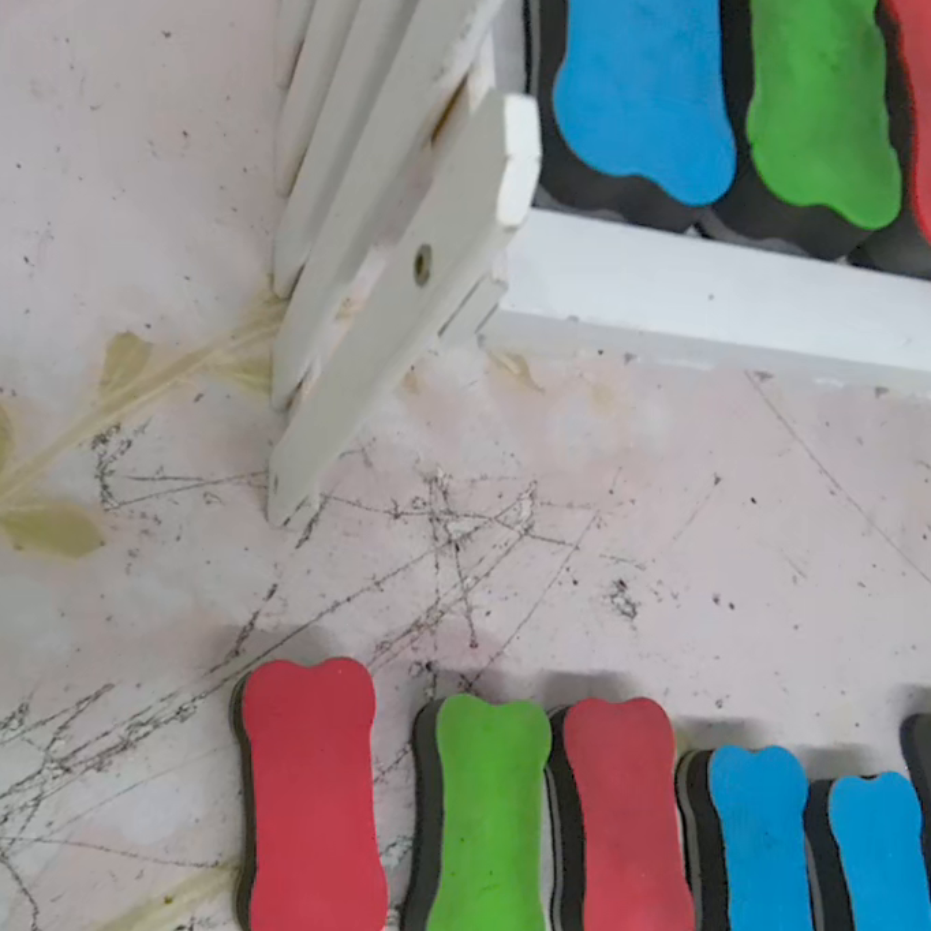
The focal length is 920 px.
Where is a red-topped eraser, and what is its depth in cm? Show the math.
Pixel: (314, 807)
Opposite edges: (244, 811), (373, 805)
Size in the image = √((373 - 244)² + (811 - 805)²) = 129 px
True size ≈ 3.5 cm
Distance from the camera = focal length × true size / size in the image = 920 × 3.5 / 129 = 25.0 cm
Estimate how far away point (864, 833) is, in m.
0.305
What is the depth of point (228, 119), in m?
0.312
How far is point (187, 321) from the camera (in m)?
0.289
